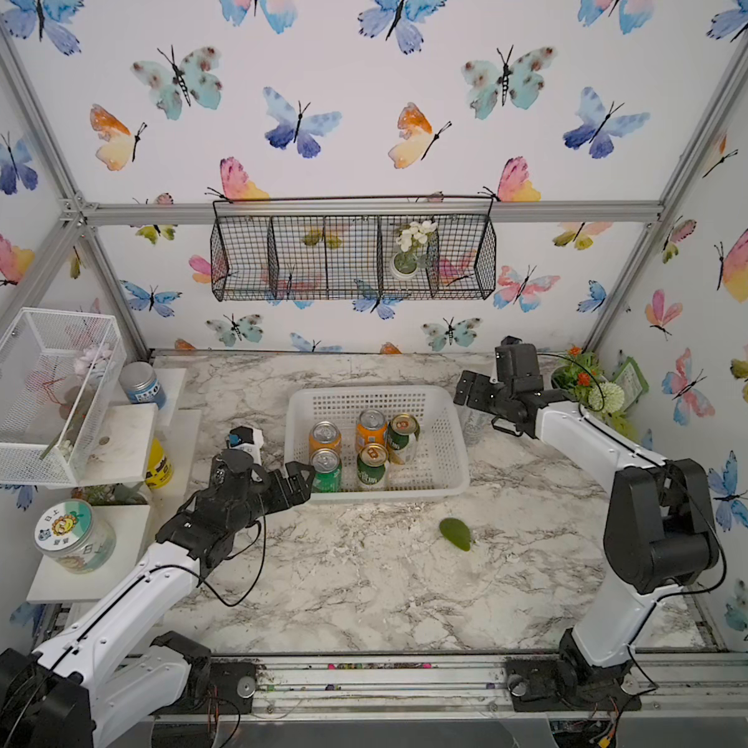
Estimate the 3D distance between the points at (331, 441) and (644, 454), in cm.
53.4
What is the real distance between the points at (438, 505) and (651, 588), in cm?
47.1
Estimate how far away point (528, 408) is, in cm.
69.5
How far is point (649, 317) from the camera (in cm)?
104.1
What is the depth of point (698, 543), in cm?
49.8
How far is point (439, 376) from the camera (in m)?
1.187
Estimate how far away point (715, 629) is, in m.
0.857
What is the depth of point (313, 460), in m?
0.894
